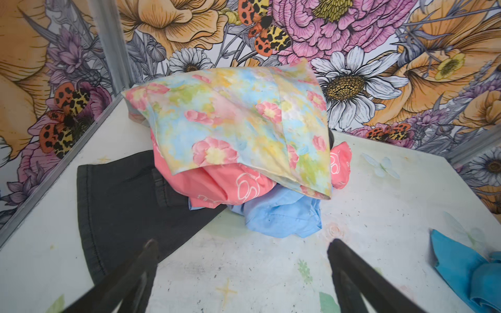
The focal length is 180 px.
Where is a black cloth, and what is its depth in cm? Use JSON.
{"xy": [133, 209], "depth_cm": 30.1}
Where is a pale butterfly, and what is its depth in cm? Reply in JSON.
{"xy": [381, 167], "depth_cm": 53.9}
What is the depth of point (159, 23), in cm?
43.4
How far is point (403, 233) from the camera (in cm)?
41.0
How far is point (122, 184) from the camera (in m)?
0.320
